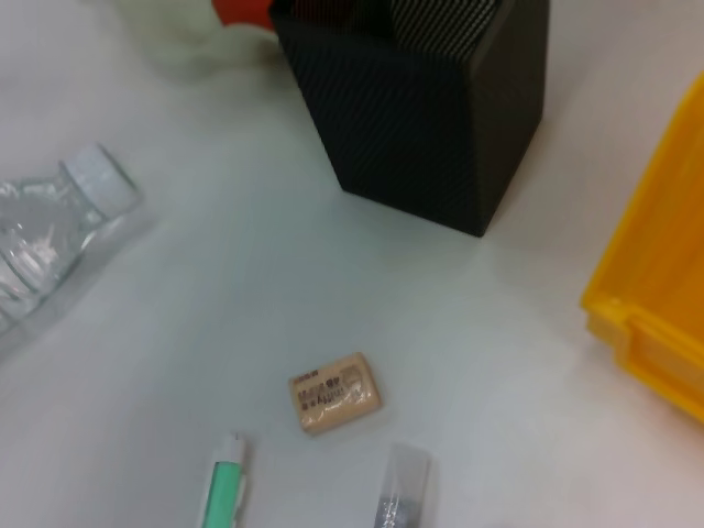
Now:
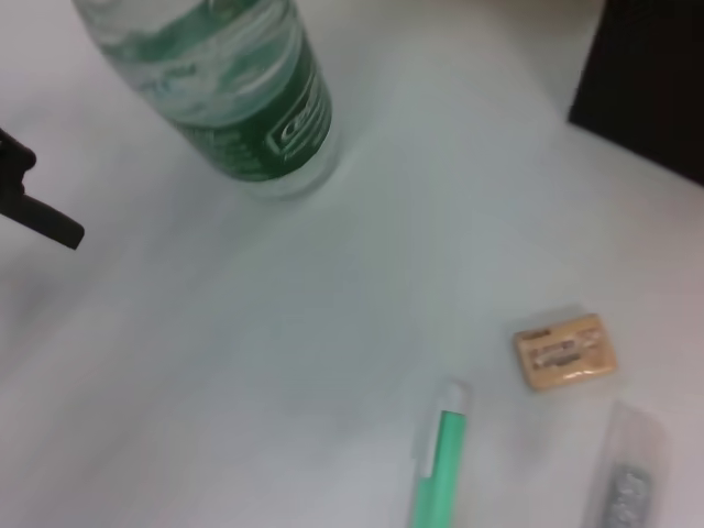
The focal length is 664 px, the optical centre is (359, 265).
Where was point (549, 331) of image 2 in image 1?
[317, 372]
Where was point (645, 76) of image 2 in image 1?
[354, 132]
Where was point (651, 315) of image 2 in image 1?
[416, 350]
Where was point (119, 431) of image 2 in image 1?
out of view
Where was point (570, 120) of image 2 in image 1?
[343, 190]
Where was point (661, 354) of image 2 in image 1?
[426, 385]
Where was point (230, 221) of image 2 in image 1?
[43, 311]
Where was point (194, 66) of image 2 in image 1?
out of view
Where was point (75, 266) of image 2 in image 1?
out of view
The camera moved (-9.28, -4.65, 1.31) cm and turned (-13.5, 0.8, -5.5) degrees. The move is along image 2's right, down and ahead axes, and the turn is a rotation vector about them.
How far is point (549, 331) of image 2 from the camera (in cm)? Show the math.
Match in image 1: (317, 372)
Lens distortion: small
With the camera's turn undone = (317, 372) rotated by (13.5, -0.8, 5.5) degrees = (306, 210)
Parallax in x = 306 − 549 = -243 px
Pixels from centre = 306 − 359 = -53 px
Depth = (focal length × move right − pixels from centre × move ahead) ÷ parallax = (664 × (-9.28) − (-53) × 1.31) ÷ (-243) = (-6161.92 − (-69.43)) ÷ (-243) = -6092.49 ÷ (-243) = 25.1 cm
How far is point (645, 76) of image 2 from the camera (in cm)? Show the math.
Match in image 1: (354, 132)
Lens distortion: small
With the camera's turn undone = (354, 132) rotated by (13.5, -0.8, 5.5) degrees = (366, -42)
Parallax in x = 366 − 645 = -279 px
Pixels from centre = 366 − 359 = 7 px
Depth = (focal length × move right − pixels from centre × move ahead) ÷ parallax = (664 × (-9.28) − 7 × 1.31) ÷ (-279) = (-6161.92 − 9.17) ÷ (-279) = -6171.09 ÷ (-279) = 22.1 cm
